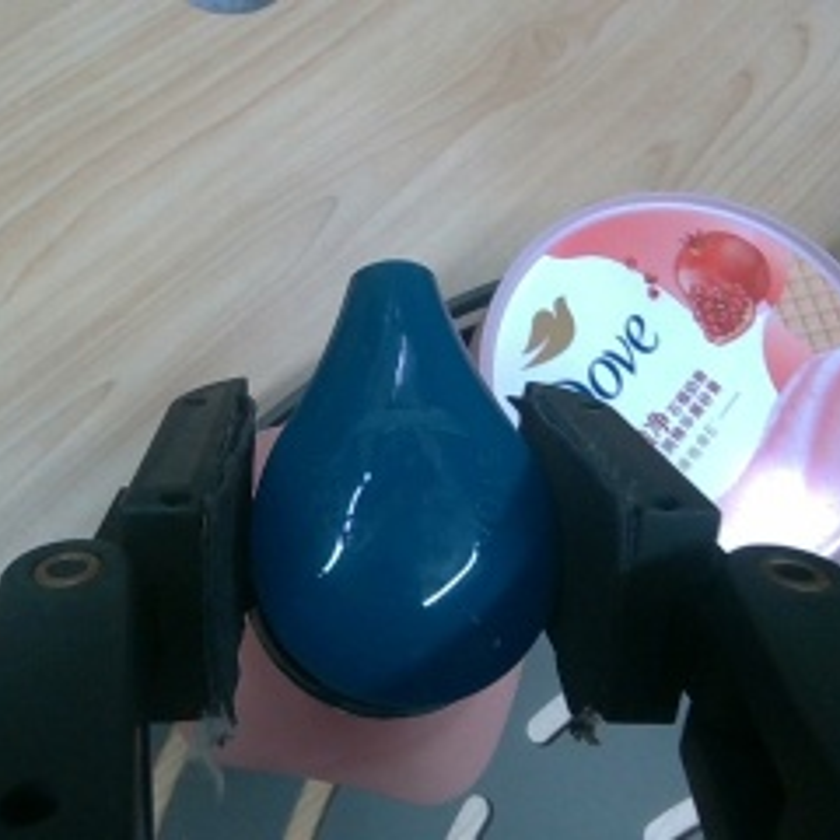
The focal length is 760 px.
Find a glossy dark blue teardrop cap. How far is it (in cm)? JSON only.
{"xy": [404, 579], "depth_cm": 8.6}
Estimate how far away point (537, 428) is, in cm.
9.8
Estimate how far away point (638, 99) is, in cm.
27.7
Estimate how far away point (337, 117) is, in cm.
27.1
